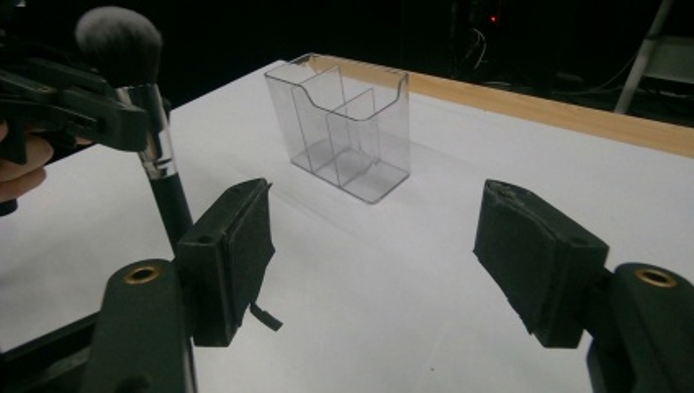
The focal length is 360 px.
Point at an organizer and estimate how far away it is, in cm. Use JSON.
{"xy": [360, 128], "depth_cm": 27.2}
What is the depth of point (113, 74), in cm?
18.1
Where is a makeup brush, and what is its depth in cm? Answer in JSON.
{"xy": [117, 35], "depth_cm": 17.1}
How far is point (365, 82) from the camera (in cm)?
32.2
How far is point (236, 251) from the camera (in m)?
0.074
